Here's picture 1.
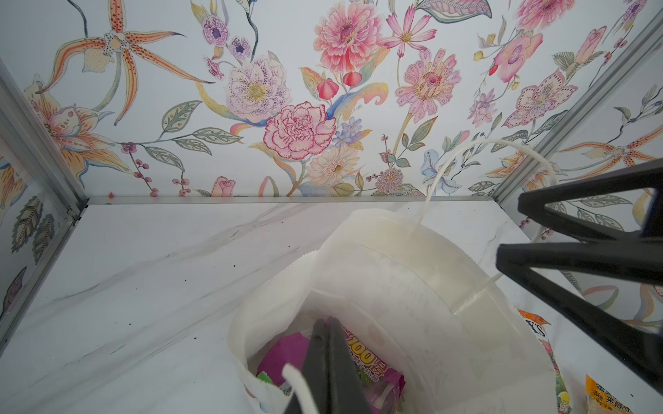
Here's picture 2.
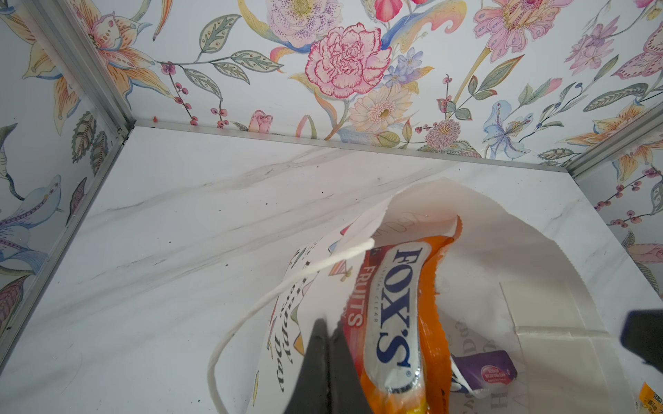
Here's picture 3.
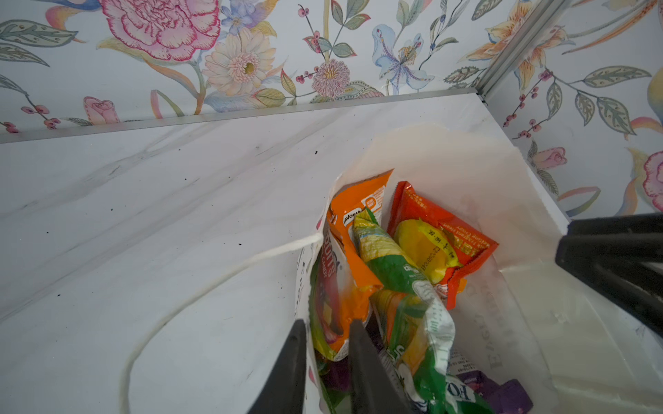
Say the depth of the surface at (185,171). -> Around 409 millimetres.
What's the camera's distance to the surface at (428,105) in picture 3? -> It's roughly 580 millimetres from the lens.
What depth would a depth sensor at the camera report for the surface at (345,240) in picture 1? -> 253 millimetres or so.
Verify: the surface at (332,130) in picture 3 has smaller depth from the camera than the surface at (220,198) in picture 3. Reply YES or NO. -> NO.
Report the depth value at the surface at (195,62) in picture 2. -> I'd estimate 411 millimetres.
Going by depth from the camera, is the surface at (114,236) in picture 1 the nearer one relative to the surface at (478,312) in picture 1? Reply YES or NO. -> NO.
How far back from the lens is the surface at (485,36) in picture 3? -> Looks like 555 millimetres.
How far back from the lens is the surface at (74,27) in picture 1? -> It's about 317 millimetres away.
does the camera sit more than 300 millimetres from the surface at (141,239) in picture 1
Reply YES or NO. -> YES.
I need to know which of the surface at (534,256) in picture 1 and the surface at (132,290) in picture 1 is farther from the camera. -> The surface at (132,290) in picture 1 lies farther out.
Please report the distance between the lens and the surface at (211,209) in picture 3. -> Depth: 387 millimetres.
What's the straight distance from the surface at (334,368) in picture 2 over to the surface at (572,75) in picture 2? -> About 732 millimetres, straight-line.
